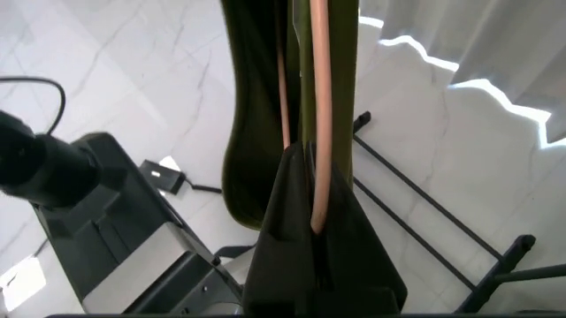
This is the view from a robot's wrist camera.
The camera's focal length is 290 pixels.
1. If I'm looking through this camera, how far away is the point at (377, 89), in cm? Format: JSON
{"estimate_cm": 133}
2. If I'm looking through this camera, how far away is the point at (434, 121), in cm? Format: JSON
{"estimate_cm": 121}
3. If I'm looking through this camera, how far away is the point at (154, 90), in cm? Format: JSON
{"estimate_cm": 154}
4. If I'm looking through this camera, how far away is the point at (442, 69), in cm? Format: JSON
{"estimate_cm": 130}
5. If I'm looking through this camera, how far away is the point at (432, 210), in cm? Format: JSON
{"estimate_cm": 105}
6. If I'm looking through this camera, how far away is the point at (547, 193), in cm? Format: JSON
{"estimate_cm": 102}
